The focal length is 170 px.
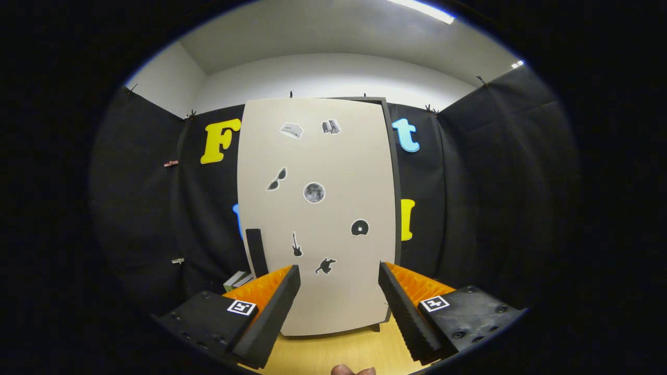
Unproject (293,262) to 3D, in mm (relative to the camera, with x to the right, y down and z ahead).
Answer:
(-80, 140, 275)

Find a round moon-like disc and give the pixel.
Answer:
(314,192)

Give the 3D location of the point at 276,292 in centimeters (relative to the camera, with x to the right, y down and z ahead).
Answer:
(-4.2, 7.7, 9.2)

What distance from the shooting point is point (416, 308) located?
6.8 cm

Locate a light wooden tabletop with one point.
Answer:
(339, 351)

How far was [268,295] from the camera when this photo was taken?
88mm

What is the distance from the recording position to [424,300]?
7.3 cm

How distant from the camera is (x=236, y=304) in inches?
2.42

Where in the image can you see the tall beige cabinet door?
[318, 214]

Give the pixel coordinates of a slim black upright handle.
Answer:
(256,252)

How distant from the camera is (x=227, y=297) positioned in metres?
0.067

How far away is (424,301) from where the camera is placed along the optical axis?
0.225 feet

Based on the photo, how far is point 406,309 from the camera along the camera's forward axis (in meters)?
0.070

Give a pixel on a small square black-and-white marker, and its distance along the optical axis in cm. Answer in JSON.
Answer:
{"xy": [242, 307], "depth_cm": 6.0}

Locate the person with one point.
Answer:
(352, 370)

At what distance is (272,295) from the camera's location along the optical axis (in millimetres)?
89
